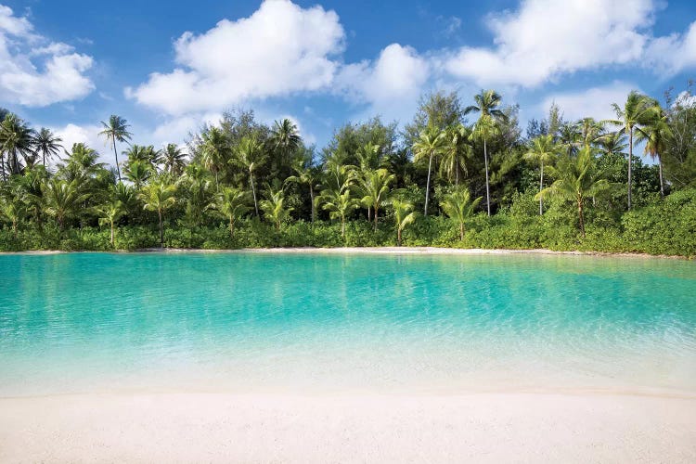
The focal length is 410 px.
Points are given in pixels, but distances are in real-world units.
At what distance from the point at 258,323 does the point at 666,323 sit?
842 centimetres

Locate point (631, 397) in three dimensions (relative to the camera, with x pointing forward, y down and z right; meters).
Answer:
(4.69, 1.89, 3.24)

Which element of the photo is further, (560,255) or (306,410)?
(560,255)

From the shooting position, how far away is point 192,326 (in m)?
8.55

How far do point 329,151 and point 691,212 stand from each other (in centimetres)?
2880

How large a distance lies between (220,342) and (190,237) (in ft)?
87.5

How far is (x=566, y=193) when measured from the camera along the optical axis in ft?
82.9

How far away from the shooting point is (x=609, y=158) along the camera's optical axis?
34.1 m

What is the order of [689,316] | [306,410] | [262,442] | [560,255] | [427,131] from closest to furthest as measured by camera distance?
1. [262,442]
2. [306,410]
3. [689,316]
4. [560,255]
5. [427,131]

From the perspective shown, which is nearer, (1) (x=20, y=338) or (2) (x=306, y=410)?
(2) (x=306, y=410)

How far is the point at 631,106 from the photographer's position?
2512cm

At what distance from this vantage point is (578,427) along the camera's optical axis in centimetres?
399

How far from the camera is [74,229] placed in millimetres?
32125

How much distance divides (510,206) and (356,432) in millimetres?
34769

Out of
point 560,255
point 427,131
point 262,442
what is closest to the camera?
point 262,442

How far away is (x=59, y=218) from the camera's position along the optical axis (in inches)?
1257

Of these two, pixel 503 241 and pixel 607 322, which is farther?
pixel 503 241

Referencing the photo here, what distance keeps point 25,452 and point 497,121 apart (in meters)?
37.1

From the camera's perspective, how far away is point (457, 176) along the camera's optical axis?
34.7 metres

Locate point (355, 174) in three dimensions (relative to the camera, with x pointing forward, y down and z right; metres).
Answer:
(32.56, -4.53, 0.63)

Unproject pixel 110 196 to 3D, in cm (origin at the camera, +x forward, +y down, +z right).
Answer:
(3272, -285, -1891)

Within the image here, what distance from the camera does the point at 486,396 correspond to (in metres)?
4.79

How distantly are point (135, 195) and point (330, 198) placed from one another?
15.9m
